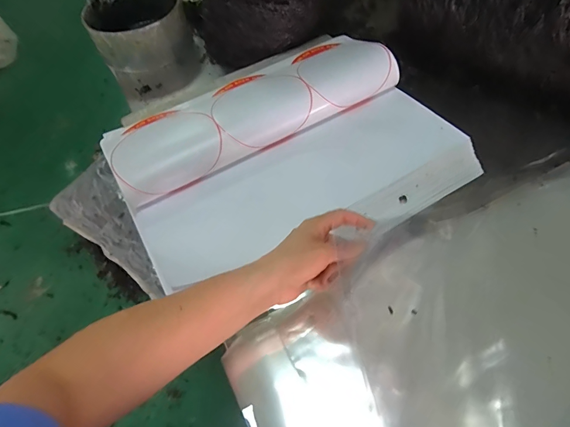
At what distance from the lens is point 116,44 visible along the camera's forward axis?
0.66 meters

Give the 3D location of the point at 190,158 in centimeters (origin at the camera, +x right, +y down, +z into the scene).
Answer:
(-13.0, -7.6, 49.9)

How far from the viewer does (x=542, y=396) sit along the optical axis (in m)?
0.35

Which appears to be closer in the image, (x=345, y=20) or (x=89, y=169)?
(x=345, y=20)

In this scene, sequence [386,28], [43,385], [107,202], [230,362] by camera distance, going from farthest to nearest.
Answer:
[107,202] > [386,28] > [230,362] > [43,385]

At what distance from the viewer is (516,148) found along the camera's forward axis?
59.9 centimetres

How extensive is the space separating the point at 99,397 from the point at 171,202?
258 millimetres

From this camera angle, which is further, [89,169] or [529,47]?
[89,169]

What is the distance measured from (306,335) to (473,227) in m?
0.24

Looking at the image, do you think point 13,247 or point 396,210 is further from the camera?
point 13,247

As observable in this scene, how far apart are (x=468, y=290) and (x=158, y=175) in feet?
1.35

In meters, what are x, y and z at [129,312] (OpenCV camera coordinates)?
(-0.130, 0.083, 0.304)

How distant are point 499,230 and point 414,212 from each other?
100 mm

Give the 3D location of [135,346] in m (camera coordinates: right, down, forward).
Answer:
(-0.121, 0.107, 0.294)

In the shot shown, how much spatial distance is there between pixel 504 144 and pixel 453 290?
326mm

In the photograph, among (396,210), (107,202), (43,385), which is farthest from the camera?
(107,202)

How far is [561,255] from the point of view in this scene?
419mm

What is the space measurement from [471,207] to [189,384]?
33.53 inches

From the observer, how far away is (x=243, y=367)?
0.38 metres

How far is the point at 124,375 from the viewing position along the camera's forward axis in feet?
0.96

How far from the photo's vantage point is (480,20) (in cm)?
52.2

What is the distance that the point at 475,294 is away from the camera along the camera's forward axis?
16.08 inches

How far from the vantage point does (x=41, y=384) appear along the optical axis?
267mm
